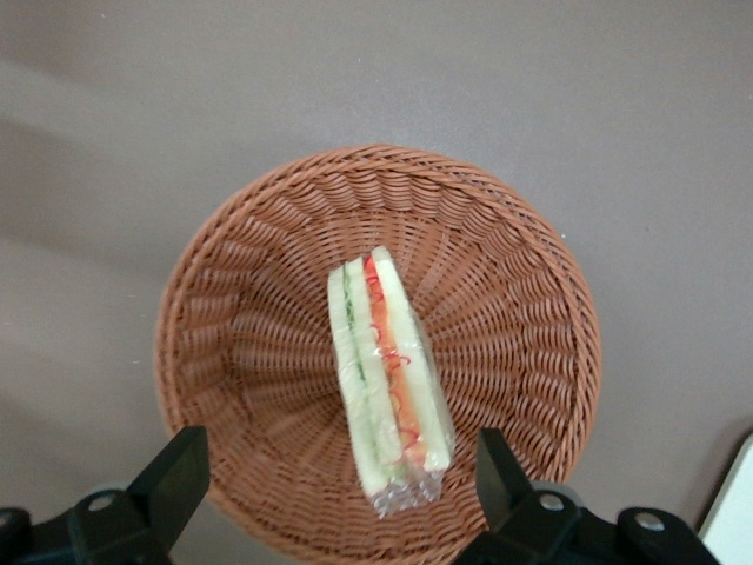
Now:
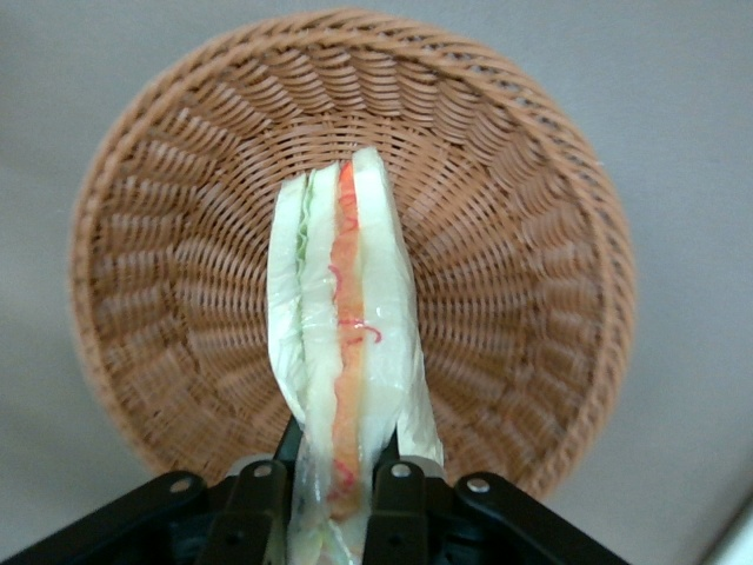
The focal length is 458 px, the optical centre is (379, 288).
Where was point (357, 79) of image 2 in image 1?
[379, 188]
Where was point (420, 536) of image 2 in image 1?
on the gripper
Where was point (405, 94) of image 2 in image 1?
[415, 197]
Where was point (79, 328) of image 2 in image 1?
[162, 392]
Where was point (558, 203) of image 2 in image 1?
[535, 270]
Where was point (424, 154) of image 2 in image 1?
[431, 238]
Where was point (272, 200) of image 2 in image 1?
[314, 279]
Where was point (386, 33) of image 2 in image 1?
[404, 160]
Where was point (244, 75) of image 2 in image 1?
[297, 192]
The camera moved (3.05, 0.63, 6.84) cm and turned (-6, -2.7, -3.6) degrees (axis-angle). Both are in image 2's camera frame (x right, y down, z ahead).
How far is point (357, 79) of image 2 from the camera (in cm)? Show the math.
In image 1: (379, 188)
Lens distortion: small
With the camera's turn undone = (379, 188) rotated by (6, 2.7, 3.6) degrees = (409, 137)
Parallax in y = 137 - 79 = 58 px
Pixels from centre = 137 - 288 = -151 px
Depth = (focal length · move down - pixels from centre · move ahead) / parallax = (458 · 0.63 - (-151) · 6.84) / 58 = (288.54 - (-1032.84)) / 58 = 1321.38 / 58 = 22.8 cm
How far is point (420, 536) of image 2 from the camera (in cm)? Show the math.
In image 1: it moves with the camera, so can't triangulate
Depth ≈ 8.7 cm
